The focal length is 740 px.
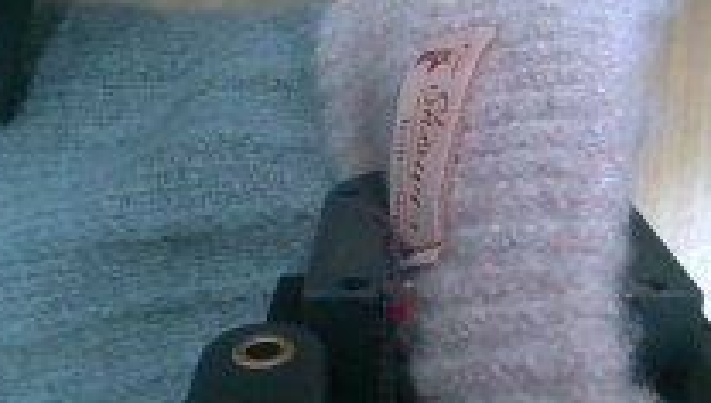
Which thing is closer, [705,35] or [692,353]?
[692,353]

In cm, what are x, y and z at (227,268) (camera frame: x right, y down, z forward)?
(-2.0, 1.1, 11.9)

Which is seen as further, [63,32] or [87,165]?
[63,32]

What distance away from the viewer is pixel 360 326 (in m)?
0.076

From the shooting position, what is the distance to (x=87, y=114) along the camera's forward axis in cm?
14.9

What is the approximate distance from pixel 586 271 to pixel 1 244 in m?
0.101

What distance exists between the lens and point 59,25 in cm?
16.6

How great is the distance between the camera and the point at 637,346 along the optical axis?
3.00 inches

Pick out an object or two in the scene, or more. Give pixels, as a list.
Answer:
- pale pink cuff (531,128)

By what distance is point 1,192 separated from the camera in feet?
0.457

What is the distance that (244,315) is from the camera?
11.5cm

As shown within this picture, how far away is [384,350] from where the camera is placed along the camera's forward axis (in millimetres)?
77

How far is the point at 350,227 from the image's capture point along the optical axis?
0.092 metres

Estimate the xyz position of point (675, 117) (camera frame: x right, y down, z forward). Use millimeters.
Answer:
(67, -17, 151)

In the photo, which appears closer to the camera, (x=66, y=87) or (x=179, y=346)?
(x=179, y=346)

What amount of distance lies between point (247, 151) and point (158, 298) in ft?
0.094

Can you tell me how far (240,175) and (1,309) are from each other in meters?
0.044

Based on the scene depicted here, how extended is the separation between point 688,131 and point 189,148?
0.099m
